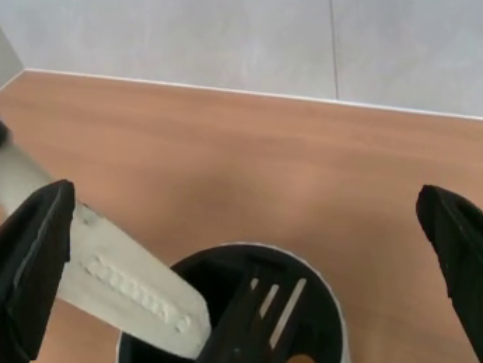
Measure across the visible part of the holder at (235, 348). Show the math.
Physical size ≈ 14.3 cm
Endpoints: (116, 348), (343, 348)
Size in the image = 343 − 116 = 227 px
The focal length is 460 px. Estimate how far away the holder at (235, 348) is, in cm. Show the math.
Distance = focal length × physical size / size in the image = 460 × 14.3 / 227 = 29.0 cm
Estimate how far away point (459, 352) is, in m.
0.456
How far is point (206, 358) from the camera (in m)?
0.289
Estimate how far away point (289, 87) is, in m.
0.781
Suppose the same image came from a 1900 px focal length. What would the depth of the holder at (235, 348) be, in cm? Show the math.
Distance = focal length × physical size / size in the image = 1900 × 14.3 / 227 = 119.7 cm
